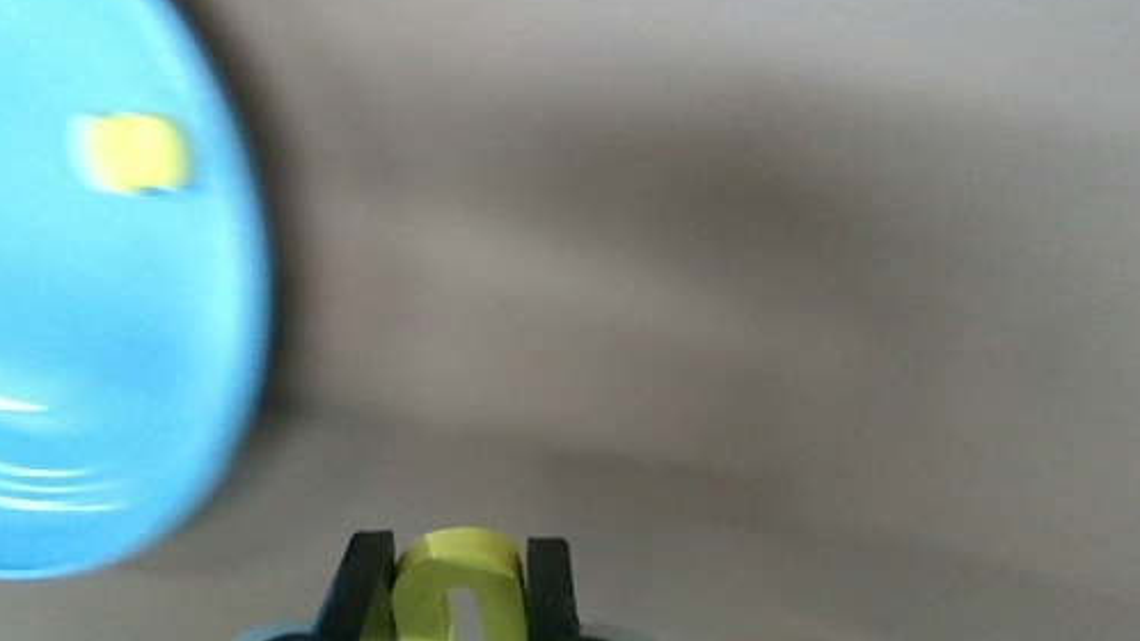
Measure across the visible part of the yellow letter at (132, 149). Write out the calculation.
Real size ≈ 2.0 cm
Endpoints: (132, 113), (132, 193)
Size in the image = 193 − 113 = 80 px
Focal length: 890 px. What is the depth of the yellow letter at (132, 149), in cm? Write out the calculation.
Depth = focal length × real size / size in the image = 890 × 2.0 / 80 = 22.2 cm
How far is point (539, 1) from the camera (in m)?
0.19
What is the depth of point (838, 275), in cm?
19.0
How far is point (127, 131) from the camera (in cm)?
21.2
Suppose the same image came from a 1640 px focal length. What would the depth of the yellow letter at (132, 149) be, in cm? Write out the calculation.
Depth = focal length × real size / size in the image = 1640 × 2.0 / 80 = 41.0 cm
